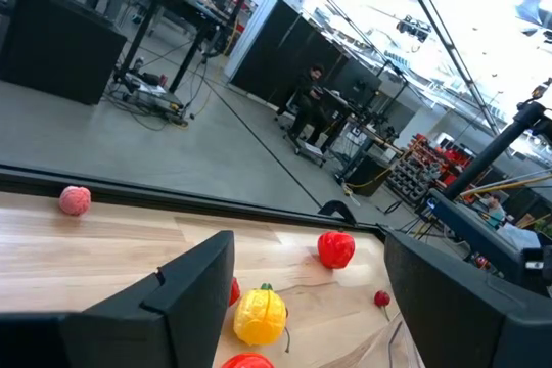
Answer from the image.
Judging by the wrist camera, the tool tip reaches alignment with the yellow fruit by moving down.
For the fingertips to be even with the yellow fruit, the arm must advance 0.132 m.
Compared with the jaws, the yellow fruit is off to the left.
